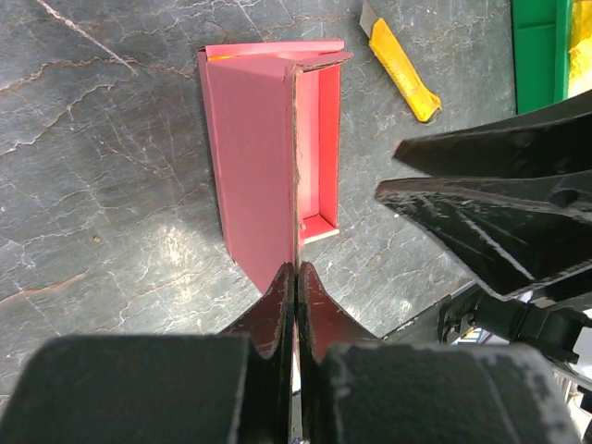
If I drew a straight line from the point at (x=145, y=116) to the point at (x=280, y=47), how long would it be? Measure in cm. Round it.
Answer: That's roughly 9 centimetres.
If I drew a straight line from the point at (x=388, y=325) to the point at (x=141, y=110), how long would it be? Measure in cm. Round it.
Answer: That's roughly 35 centimetres.
If I drew a straight line from the point at (x=375, y=228) to the point at (x=474, y=268), how long would it be? Measure in cm. Round it.
Answer: That's roughly 19 centimetres.
What's the distance from my viewpoint to the point at (x=368, y=46)? Measure in cm. Round it.
Answer: 30 centimetres.
I want to know how far the point at (x=280, y=47) is from the camera. Measure in cm. Round it.
Answer: Somewhere near 20 centimetres.
Of the point at (x=375, y=228) and the point at (x=145, y=116), which one is farther from the camera?
Answer: The point at (x=375, y=228), by depth.
What's the distance to the point at (x=141, y=110) from the camera position? Measure in cm. Round it.
Answer: Its depth is about 20 centimetres.
